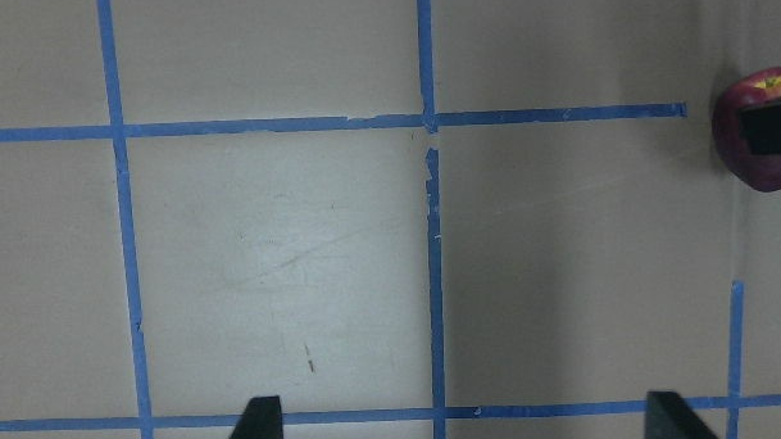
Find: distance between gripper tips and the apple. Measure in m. The apple is 0.344 m away.
